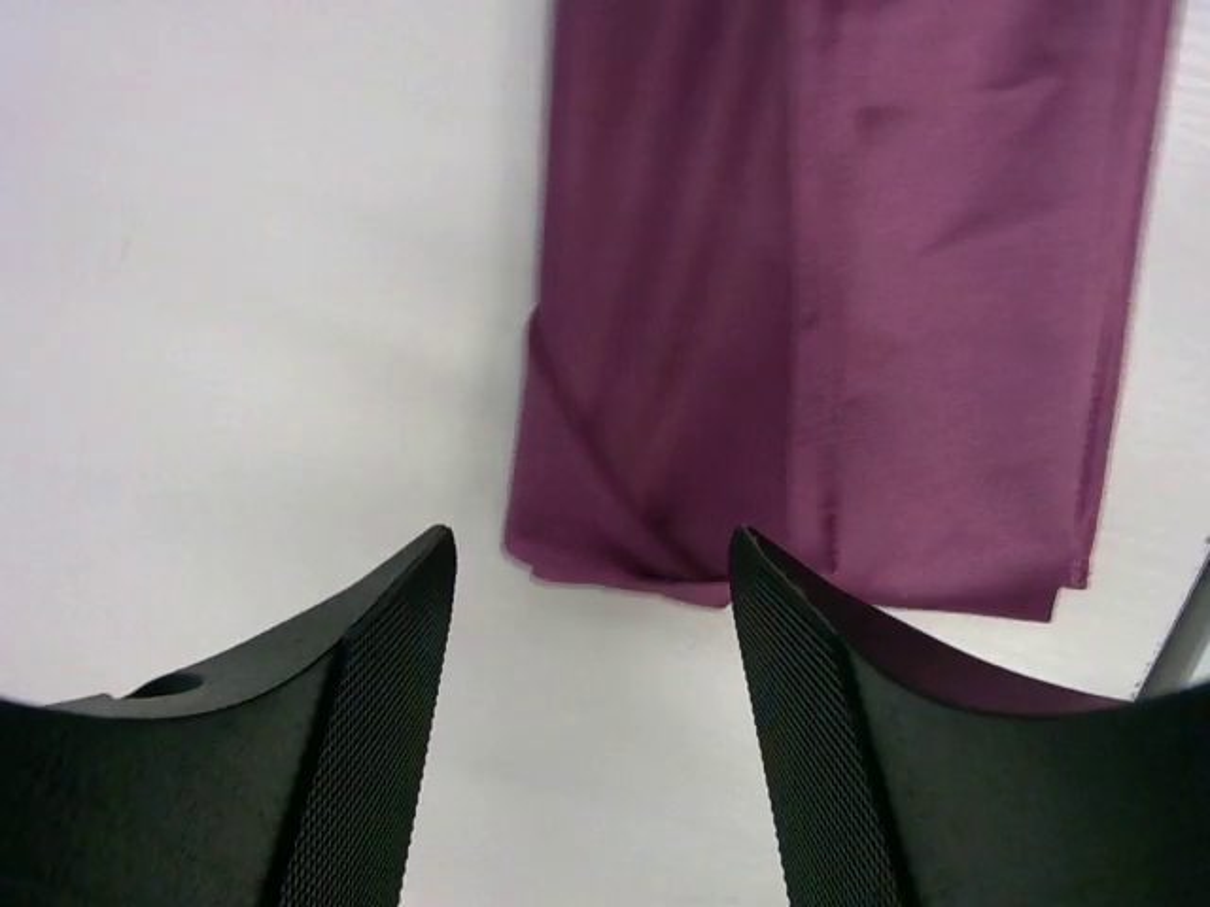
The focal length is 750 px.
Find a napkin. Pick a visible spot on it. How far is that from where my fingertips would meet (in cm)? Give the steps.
Where the fingertips would meet: pixel (590, 548), depth ≈ 14.9 cm
Napkin: pixel (832, 286), depth ≈ 20.6 cm
Forward = object depth - fingertip depth = 20.6 - 14.9 = 5.7 cm
Right of the fingertips ≈ 6.6 cm
Down from the fingertips ≈ -6.6 cm
Total distance = √(forward² + right² + down²) = √(5.7² + 6.6² + (-6.6)²) = 10.9 cm
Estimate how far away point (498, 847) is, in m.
0.27
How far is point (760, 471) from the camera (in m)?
0.22
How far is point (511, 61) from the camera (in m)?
0.22
